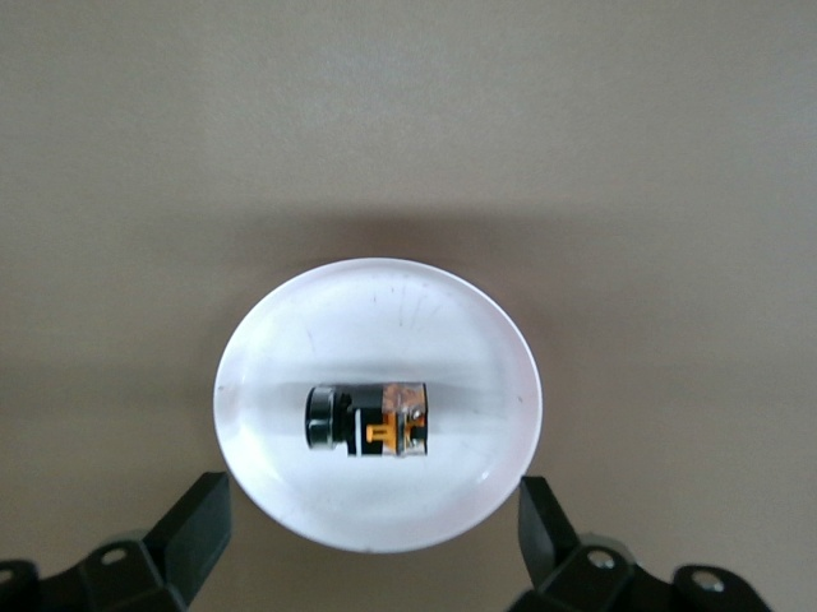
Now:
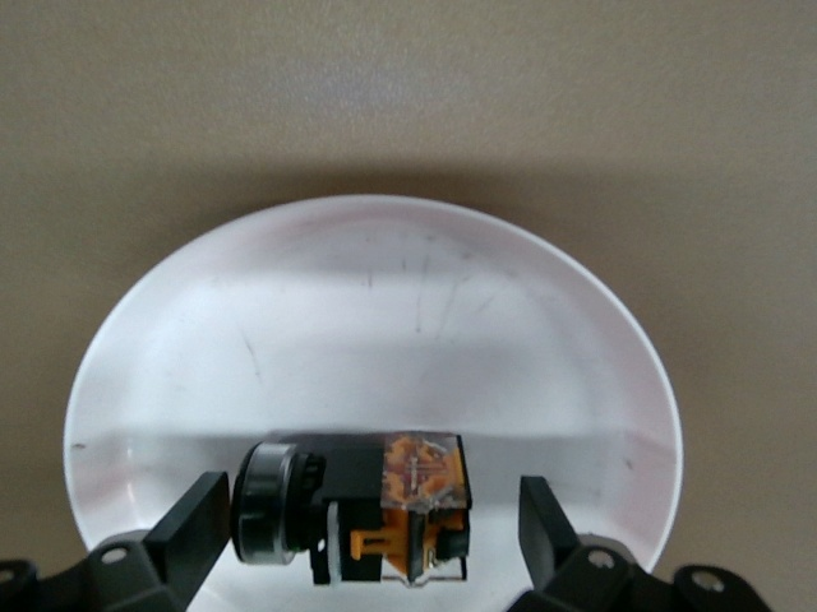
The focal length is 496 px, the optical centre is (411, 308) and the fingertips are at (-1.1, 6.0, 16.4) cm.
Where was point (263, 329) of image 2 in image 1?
[317, 325]
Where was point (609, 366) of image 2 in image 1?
[503, 343]
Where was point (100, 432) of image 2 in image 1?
[230, 382]
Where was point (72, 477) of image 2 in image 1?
[216, 405]
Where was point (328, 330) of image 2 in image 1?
[352, 325]
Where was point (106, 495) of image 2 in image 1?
[231, 417]
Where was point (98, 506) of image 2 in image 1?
[227, 423]
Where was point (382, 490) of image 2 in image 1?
[382, 406]
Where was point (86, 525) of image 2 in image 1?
[220, 434]
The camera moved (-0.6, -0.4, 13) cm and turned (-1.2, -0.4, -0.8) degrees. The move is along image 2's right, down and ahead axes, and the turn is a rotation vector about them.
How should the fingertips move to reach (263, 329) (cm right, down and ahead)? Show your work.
Same point in image 1: (317, 325)
Lens distortion: small
With the camera's turn undone = (317, 325) rotated by (1.2, 0.4, 0.8) degrees = (320, 313)
Parallax in x = 320 − 263 = 57 px
Pixels from centre = 320 − 411 = -91 px
Depth = (focal length × move right − pixels from centre × move ahead) / parallax = (496 × (-0.6) − (-91) × 13) / 57 = (-297.6 − (-1183)) / 57 = 885.4 / 57 = 15.5 cm
Right of the camera = (x − centre x) × depth / focal length = (263 − 411) × 15.5 / 496 = -4.6 cm
Down from the camera = (y − centre y) × depth / focal length = (329 − 308) × 15.5 / 496 = 0.7 cm
From the fingertips = (right, down, depth) − fingertips = (-4.6, 0.7, 15.5) − (-1.1, 6.0, 16.4) = (-3.5, -5.3, -0.9) cm
If I closed now, would that point be between the fingertips? no
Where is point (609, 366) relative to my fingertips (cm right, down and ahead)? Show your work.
Same point in image 1: (503, 343)
Lens distortion: small
With the camera's turn undone = (503, 343) rotated by (1.2, 0.4, 0.8) degrees = (506, 334)
Parallax in x = 506 − 609 = -103 px
Pixels from centre = 506 − 411 = 95 px
Depth = (focal length × move right − pixels from centre × move ahead) / parallax = (496 × (-0.6) − 95 × 13) / (-103) = (-297.6 − 1235) / (-103) = -1532.6 / (-103) = 14.9 cm
Right of the camera = (x − centre x) × depth / focal length = (609 − 411) × 14.9 / 496 = 5.9 cm
Down from the camera = (y − centre y) × depth / focal length = (366 − 308) × 14.9 / 496 = 1.7 cm
From the fingertips = (right, down, depth) − fingertips = (5.9, 1.7, 14.9) − (-1.1, 6.0, 16.4) = (7.0, -4.3, -1.5) cm
If I closed now, would that point be between the fingertips? no
